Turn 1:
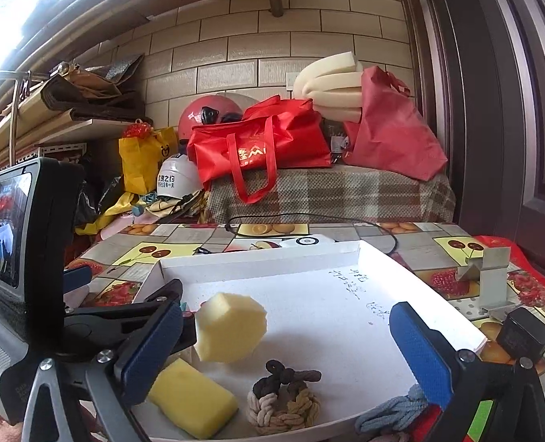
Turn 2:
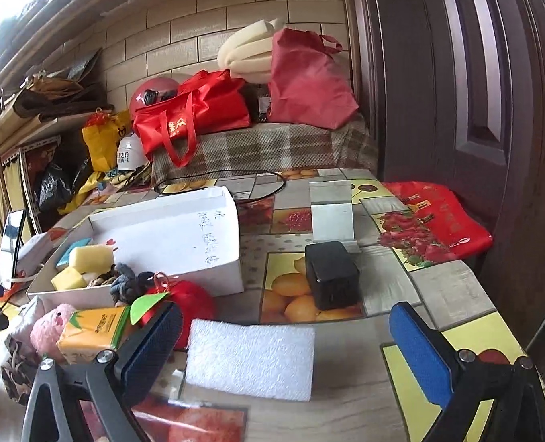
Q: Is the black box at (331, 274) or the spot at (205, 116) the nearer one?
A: black box at (331, 274)
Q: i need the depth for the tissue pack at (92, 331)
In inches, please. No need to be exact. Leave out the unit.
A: 6
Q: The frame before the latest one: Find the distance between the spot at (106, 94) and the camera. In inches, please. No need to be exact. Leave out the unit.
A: 30
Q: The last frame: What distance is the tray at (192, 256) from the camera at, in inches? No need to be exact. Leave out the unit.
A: 12
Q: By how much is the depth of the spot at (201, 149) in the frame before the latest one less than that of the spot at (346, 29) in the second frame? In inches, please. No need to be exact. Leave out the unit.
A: 5
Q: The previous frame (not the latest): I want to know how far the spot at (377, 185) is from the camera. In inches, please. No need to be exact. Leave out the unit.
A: 24
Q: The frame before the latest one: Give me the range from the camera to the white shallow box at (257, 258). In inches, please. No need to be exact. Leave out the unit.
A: 13
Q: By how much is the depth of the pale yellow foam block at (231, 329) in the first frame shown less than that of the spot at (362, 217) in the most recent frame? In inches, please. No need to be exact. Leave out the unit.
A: 8
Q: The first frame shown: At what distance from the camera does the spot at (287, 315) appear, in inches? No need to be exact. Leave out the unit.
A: 10
